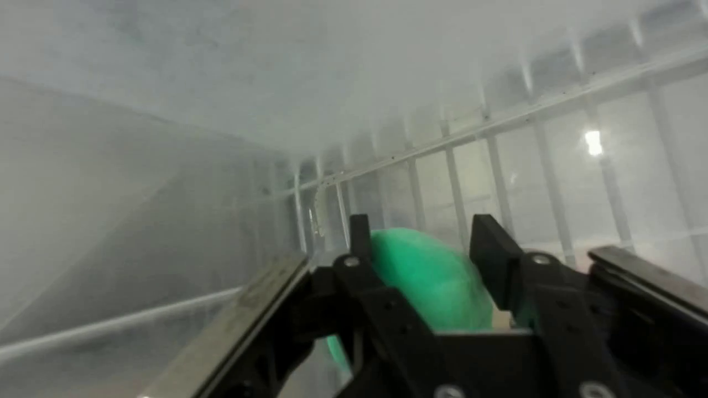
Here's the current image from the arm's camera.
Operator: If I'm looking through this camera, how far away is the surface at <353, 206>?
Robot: Somewhere near 228 mm.
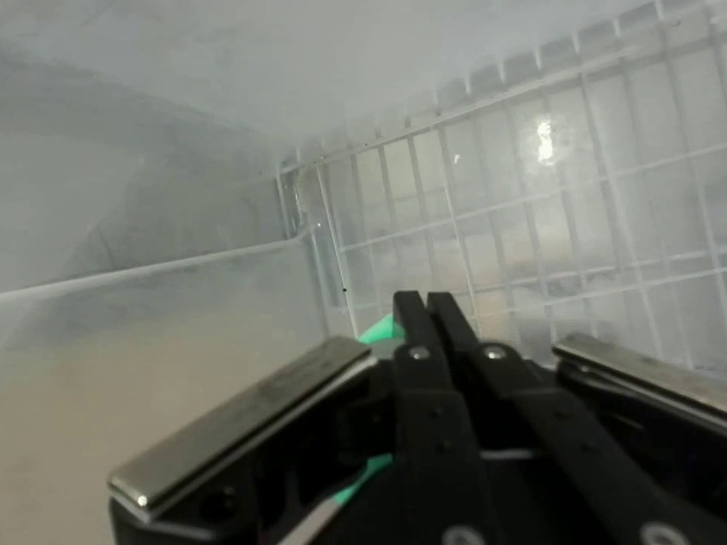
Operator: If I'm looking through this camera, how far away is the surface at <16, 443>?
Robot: Somewhere near 192 mm.
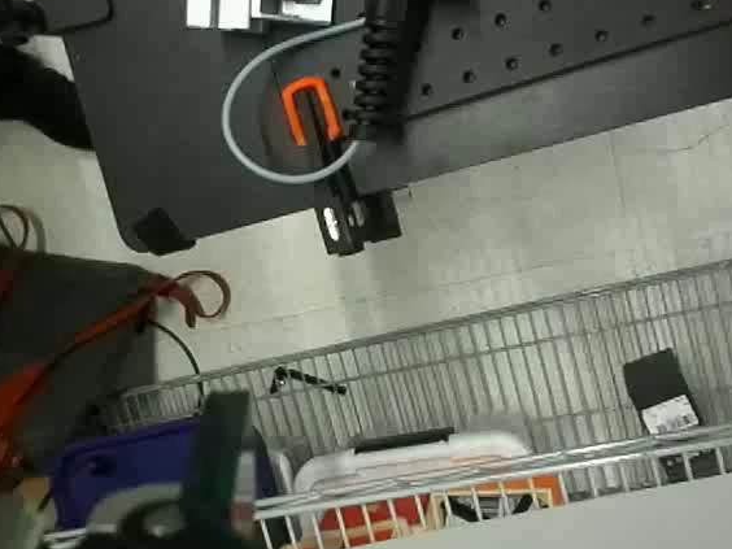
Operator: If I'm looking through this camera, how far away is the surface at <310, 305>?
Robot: Somewhere near 1480 mm.
